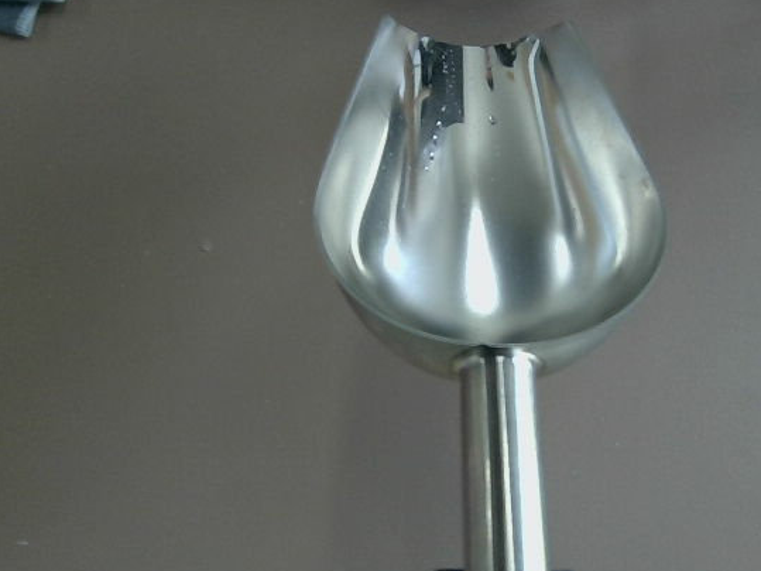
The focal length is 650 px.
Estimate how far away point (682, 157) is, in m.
0.373
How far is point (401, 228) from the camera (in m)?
0.145
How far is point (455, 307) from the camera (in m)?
0.135
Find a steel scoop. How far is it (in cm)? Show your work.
Pixel: (489, 211)
Endpoints: (383, 340), (662, 219)
Size in the image = sqrt((662 - 383)^2 + (340 - 219)^2) = 304 px
True size ≈ 6.9 cm
Distance = focal length * true size / size in the image = 650 * 6.9 / 304 = 14.8 cm
